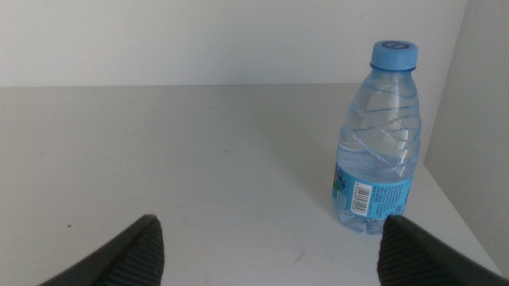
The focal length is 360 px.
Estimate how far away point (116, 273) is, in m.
0.085
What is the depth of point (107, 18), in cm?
56.3
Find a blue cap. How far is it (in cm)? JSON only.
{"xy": [394, 52], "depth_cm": 24.5}
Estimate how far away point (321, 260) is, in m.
0.299
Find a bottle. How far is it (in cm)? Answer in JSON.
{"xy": [378, 144], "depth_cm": 27.2}
